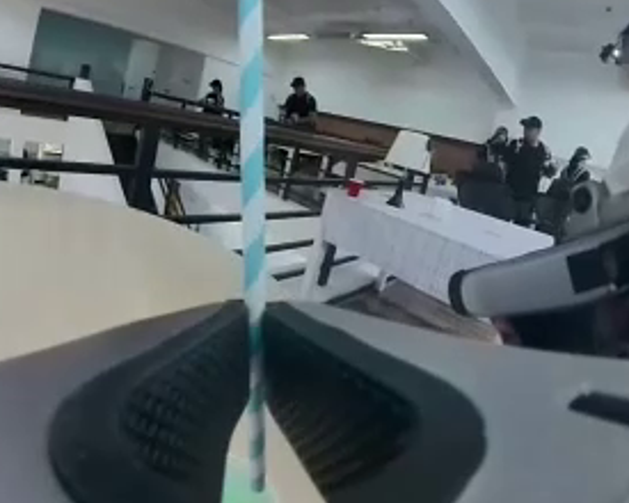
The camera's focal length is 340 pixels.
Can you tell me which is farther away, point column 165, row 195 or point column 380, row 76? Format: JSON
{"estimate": "point column 380, row 76"}
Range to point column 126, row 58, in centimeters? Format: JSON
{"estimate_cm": 548}
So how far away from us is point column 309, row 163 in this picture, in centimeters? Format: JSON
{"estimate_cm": 416}
